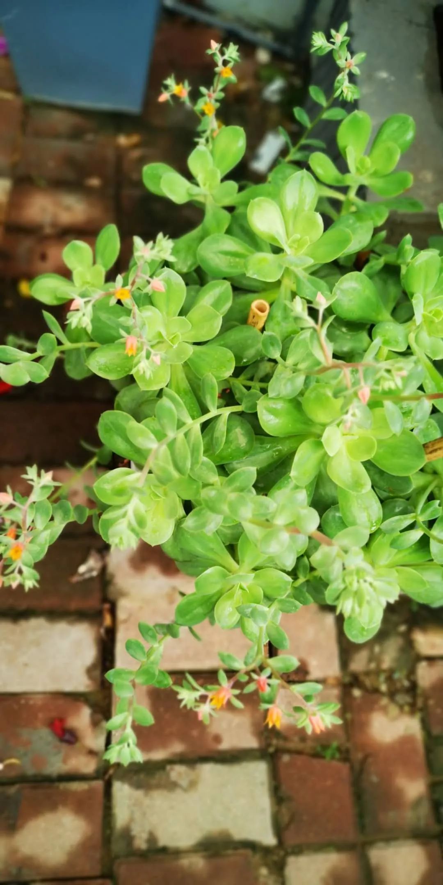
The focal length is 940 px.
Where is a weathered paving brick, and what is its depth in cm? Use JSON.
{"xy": [192, 806], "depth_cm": 116.9}
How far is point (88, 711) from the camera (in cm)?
118.7
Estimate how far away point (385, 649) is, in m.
1.25
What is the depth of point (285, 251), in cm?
92.0
